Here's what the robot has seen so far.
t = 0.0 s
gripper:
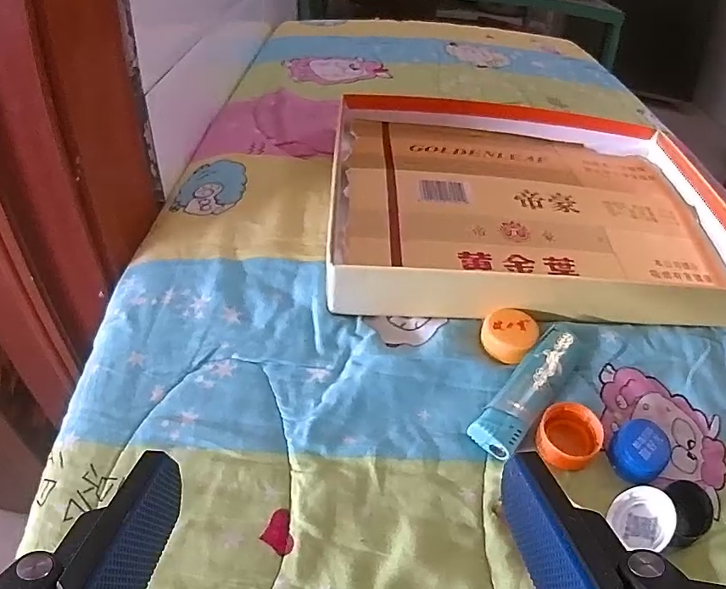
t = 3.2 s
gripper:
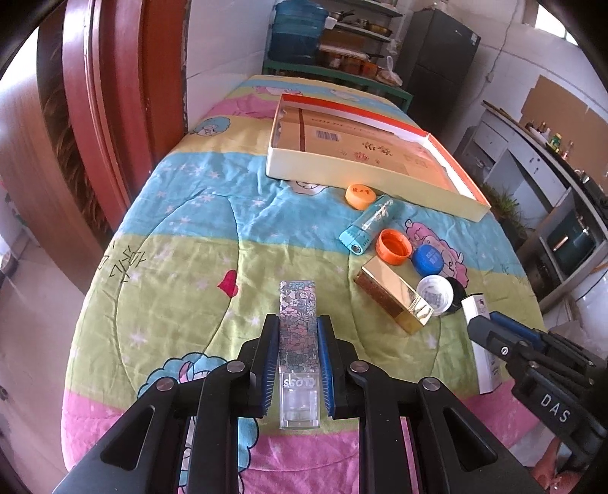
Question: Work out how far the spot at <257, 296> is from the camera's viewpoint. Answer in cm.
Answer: About 14.6 cm.

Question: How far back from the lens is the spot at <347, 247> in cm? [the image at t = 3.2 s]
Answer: Approximately 18.4 cm.

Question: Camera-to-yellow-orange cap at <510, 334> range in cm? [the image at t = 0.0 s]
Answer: Somewhere near 25.5 cm.

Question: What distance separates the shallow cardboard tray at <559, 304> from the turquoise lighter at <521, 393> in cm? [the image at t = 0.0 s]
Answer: Approximately 6.7 cm.

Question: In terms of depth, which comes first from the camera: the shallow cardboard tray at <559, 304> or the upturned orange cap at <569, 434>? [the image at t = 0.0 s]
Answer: The upturned orange cap, I think.

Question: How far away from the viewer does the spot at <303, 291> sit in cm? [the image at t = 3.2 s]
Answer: I'd estimate 13.2 cm.

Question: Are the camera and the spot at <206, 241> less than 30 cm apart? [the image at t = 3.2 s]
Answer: Yes

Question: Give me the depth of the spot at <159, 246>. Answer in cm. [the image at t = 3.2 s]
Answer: Roughly 15.2 cm.

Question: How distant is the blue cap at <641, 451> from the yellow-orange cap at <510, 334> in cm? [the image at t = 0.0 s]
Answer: About 8.8 cm.

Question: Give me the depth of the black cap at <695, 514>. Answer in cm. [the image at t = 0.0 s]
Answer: Roughly 18.2 cm.

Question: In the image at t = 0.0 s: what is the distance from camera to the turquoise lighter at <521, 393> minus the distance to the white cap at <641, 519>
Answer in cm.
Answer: 4.8 cm behind.

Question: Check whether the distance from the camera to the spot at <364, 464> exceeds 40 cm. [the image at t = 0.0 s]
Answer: No

